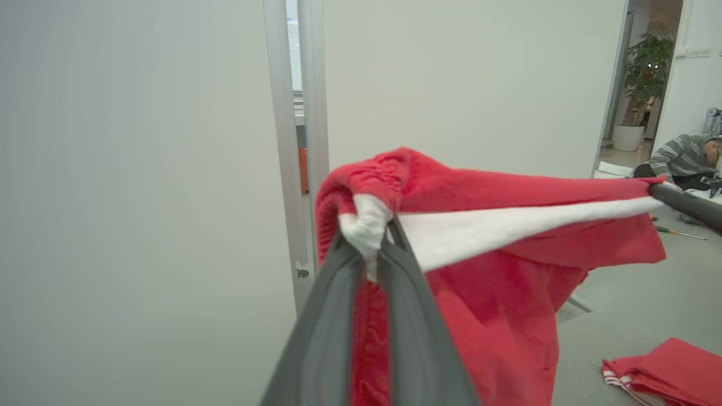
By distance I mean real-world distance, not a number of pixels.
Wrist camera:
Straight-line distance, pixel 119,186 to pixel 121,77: 141 mm.
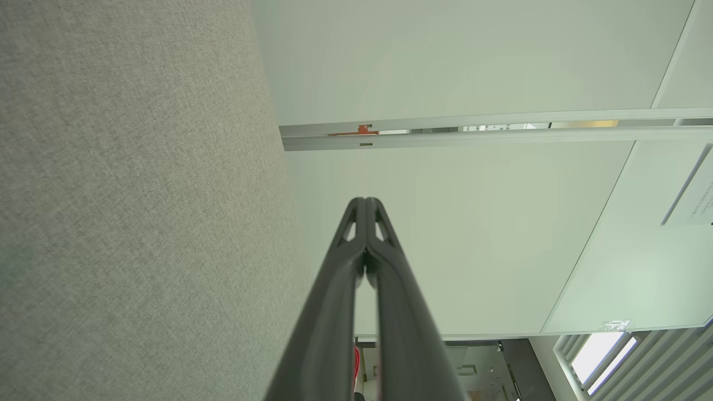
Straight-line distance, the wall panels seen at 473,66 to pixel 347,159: 389 mm.
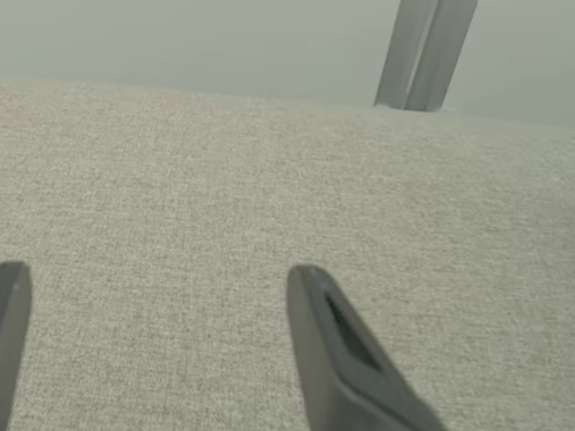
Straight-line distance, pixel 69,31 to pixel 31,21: 44 mm.
